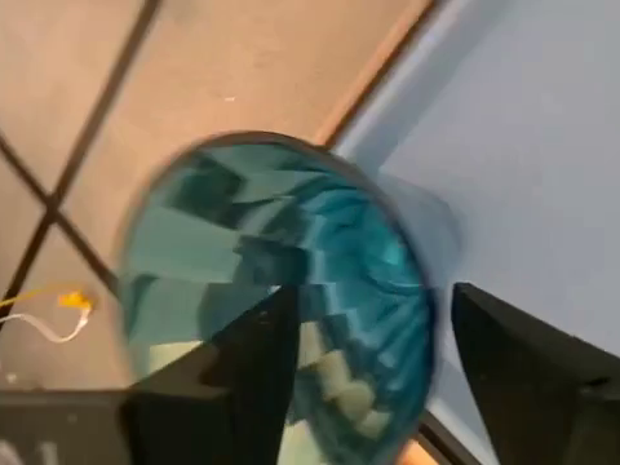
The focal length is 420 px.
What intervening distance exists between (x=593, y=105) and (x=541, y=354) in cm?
18.6

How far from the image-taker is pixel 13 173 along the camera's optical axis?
1.747 metres

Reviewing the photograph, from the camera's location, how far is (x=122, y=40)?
1.414 metres

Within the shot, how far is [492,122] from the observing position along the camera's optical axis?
0.715 ft

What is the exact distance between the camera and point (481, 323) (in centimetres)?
8.5

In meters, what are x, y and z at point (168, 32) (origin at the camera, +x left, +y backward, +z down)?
(0.393, -1.196, -0.557)

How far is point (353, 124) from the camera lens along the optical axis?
244 mm

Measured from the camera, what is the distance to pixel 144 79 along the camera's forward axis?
1266 millimetres

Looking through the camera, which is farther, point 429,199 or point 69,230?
point 69,230

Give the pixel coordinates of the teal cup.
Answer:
(246, 246)

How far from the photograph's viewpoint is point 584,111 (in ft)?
0.649

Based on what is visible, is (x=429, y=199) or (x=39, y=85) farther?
(x=39, y=85)

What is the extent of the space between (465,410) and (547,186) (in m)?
0.131

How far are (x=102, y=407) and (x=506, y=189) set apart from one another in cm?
22.3

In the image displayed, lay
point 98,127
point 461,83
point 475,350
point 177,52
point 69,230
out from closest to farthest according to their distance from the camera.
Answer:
point 475,350
point 461,83
point 177,52
point 98,127
point 69,230

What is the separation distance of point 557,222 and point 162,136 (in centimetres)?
122.6

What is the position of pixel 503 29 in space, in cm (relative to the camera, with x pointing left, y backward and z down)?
(-10.0, -20.9, -10.5)

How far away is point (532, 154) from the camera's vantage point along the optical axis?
0.210m
